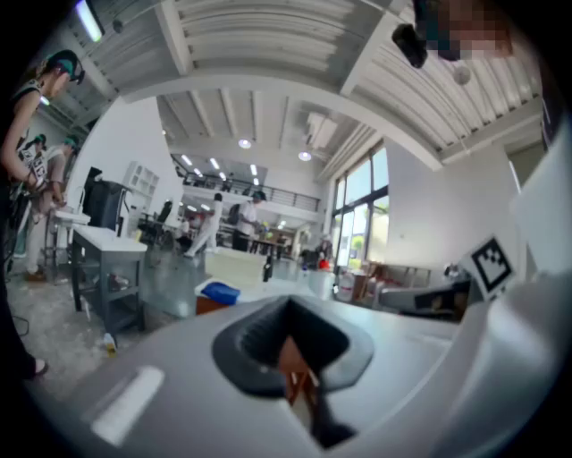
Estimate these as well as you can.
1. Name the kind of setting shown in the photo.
A large indoor workshop or lab
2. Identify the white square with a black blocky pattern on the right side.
It is a fiducial marker, like an ArUco tag.
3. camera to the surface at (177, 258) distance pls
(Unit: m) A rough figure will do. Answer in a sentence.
The distance between the lens and the surface at (177, 258) is 2.4 meters.
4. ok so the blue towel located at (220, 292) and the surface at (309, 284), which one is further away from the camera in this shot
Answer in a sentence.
Seen from the camera, of the blue towel located at (220, 292) and the surface at (309, 284) the further one is the surface at (309, 284).
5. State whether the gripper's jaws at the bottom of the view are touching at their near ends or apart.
The near ends of the jaws are apart, with a gap between them.
